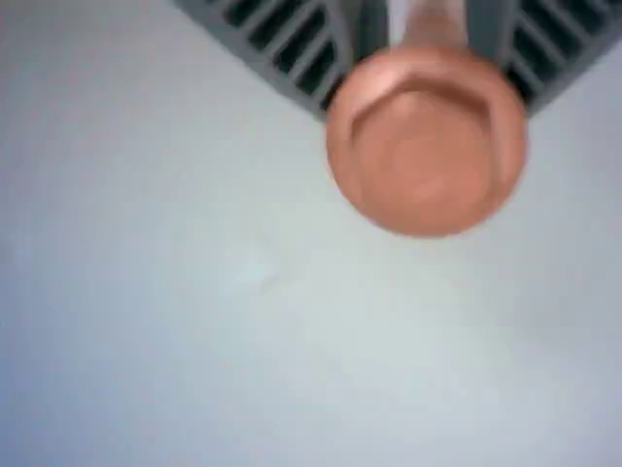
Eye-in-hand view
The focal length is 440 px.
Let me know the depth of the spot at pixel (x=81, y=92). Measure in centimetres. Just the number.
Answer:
14.8
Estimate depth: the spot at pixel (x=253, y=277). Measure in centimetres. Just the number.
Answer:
16.4
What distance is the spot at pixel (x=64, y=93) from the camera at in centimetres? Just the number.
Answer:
14.9
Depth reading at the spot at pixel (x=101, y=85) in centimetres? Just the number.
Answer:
14.6
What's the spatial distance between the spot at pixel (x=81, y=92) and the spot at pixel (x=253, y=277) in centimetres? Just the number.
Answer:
8.6
